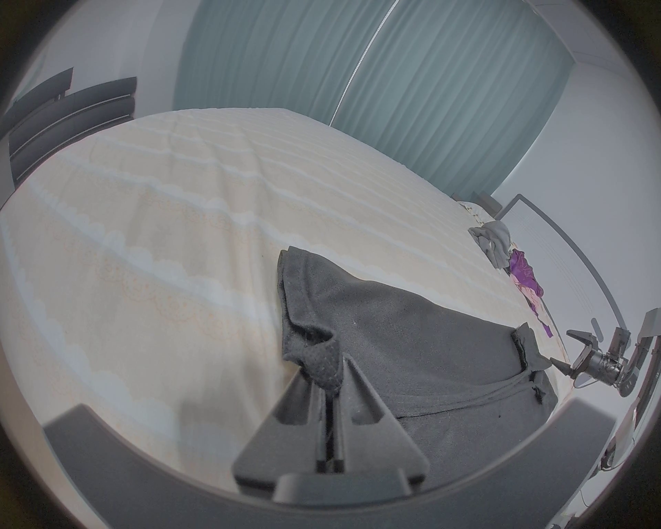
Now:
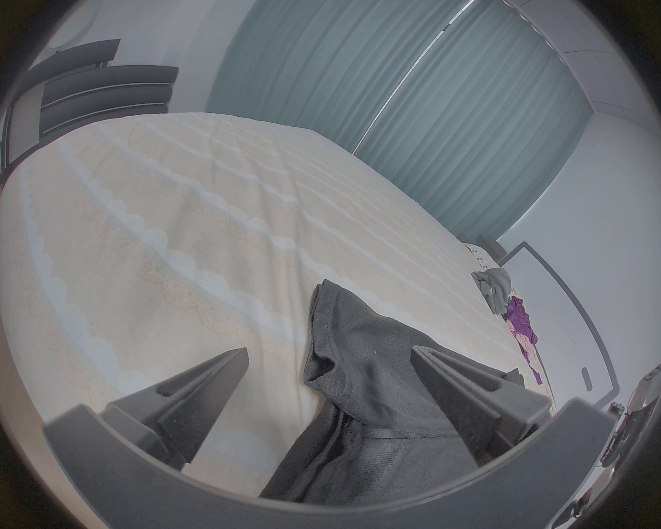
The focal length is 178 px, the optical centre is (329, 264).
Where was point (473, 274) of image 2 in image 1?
[470, 230]
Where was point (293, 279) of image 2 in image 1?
[255, 253]
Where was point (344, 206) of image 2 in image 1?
[318, 174]
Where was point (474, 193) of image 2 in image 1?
[461, 149]
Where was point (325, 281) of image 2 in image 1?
[290, 247]
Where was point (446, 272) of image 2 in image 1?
[440, 230]
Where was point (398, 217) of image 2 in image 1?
[382, 180]
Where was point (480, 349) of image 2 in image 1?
[484, 305]
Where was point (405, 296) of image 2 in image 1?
[393, 256]
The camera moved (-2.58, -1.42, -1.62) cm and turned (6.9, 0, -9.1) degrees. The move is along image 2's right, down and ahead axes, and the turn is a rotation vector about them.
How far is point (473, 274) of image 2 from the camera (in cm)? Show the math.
Same point in image 1: (470, 230)
Lens distortion: too large to triangulate
Depth ≈ 60.4 cm
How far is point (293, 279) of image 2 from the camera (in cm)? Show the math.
Same point in image 1: (255, 253)
Lens distortion: small
Without the rotation = (255, 253) rotated by (-6.9, 0, 9.1) degrees = (256, 263)
Shift in x = 256 - 293 = -37 px
Pixels from centre = 256 - 329 = -73 px
Depth = (focal length * move right - pixels from centre * move ahead) / shift = (178 * (-2.58) - (-73) * (-1.62)) / (-37) = (-459.24 - 118.26) / (-37) = -577.5 / (-37) = 15.6 cm
